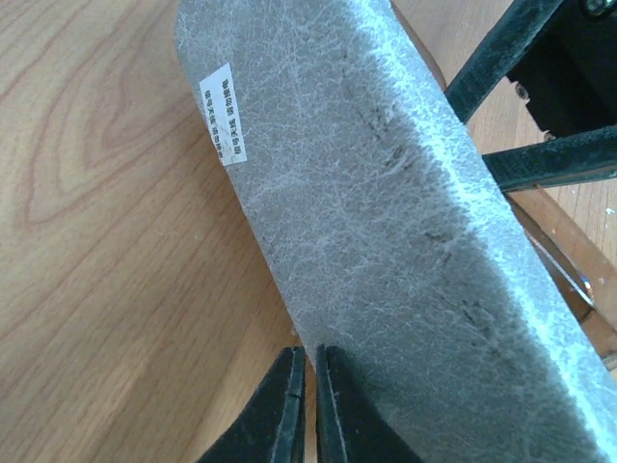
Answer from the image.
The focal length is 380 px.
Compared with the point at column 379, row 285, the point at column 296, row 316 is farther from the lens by 0.024 meters.
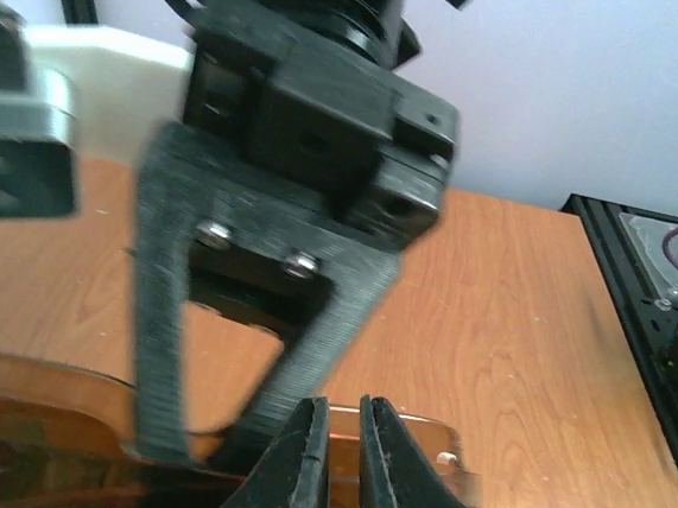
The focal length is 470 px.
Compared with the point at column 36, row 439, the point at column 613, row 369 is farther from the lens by 0.348 meters.
